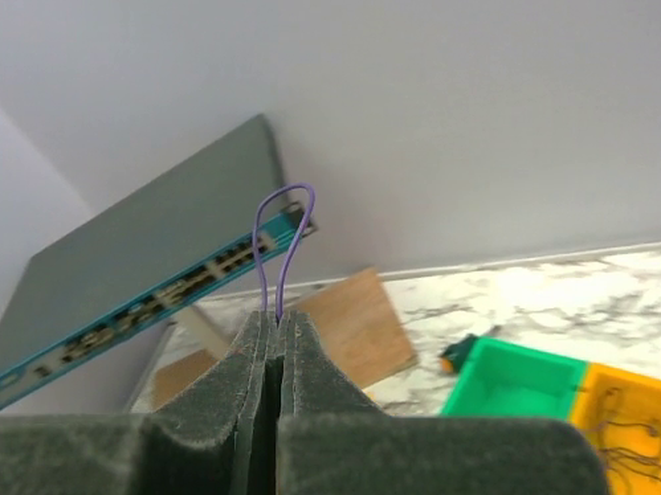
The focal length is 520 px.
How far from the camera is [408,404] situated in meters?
0.69

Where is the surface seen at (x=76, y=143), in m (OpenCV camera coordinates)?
(-0.437, -0.179, 0.869)

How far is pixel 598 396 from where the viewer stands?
54.2 cm

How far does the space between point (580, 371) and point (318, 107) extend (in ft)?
1.49

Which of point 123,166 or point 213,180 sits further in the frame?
point 123,166

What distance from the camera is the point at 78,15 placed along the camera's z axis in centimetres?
69.8

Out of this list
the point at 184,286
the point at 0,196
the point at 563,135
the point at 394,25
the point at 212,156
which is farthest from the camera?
the point at 0,196

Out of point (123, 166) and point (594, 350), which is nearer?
point (594, 350)

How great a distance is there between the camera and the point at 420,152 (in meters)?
0.72

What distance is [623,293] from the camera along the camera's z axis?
0.68 m

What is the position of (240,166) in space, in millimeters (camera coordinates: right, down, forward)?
(-114, -102, 650)

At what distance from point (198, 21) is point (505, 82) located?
393mm

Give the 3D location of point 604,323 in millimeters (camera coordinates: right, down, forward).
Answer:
(341, 95, 661)

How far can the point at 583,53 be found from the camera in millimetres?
587

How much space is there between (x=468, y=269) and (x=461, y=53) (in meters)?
0.34

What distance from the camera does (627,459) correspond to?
530 millimetres

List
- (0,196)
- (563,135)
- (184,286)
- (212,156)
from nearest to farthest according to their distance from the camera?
(184,286)
(563,135)
(212,156)
(0,196)

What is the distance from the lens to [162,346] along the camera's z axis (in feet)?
3.30

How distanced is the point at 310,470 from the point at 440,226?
2.605ft

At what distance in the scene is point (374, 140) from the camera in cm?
72.9

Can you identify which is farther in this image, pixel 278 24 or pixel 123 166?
pixel 123 166

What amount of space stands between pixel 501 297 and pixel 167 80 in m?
0.57

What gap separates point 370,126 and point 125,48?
14.22 inches
